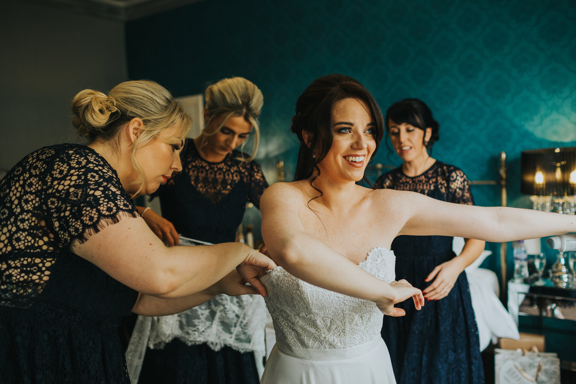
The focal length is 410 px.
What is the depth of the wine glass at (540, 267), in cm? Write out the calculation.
Opposite edges: (540, 252), (540, 281)
Physical size ≈ 21.3 cm
Size in pixels = 281 - 252 = 29 px
Distance = focal length · physical size / size in pixels = 410 · 21.3 / 29 = 301.1 cm
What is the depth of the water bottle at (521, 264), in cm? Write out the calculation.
Opposite edges: (520, 240), (521, 283)
Physical size ≈ 32.4 cm
Size in pixels = √((521 - 520)² + (283 - 240)²) = 43 px
Distance = focal length · physical size / size in pixels = 410 · 32.4 / 43 = 308.9 cm
